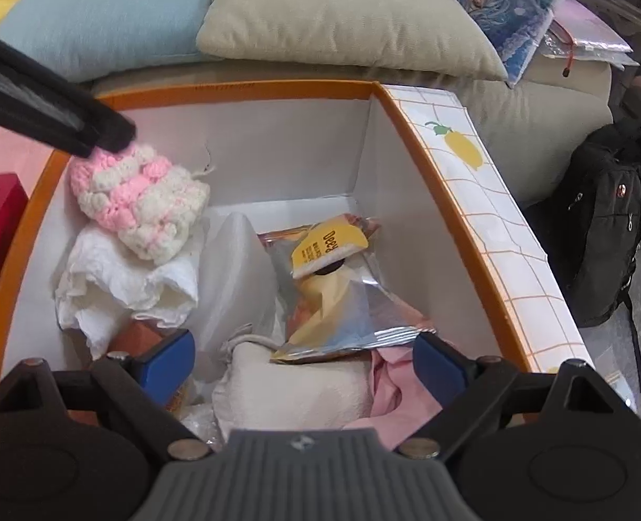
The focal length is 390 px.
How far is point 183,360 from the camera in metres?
0.117

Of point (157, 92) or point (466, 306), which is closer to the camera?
point (466, 306)

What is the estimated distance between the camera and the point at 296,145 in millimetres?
289

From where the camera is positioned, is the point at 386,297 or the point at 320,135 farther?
the point at 320,135

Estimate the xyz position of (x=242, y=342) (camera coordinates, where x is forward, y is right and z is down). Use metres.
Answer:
(0.203, -0.041, 0.044)

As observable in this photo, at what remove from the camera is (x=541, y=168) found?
2.295 ft

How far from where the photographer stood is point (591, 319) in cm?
73.6

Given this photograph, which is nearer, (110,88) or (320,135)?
(320,135)

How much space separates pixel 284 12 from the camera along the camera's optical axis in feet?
1.419

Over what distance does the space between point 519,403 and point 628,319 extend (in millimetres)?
1041

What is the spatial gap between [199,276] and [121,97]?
5.26 inches

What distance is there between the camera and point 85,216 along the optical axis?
0.213 metres

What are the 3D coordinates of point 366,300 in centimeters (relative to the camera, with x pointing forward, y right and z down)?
(21.2, 2.5, 2.2)

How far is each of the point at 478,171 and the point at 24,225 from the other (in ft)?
1.425

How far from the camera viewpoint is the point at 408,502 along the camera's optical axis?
0.045 m

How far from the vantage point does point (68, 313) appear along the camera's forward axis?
0.178 m

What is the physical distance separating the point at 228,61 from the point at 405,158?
1.190 ft
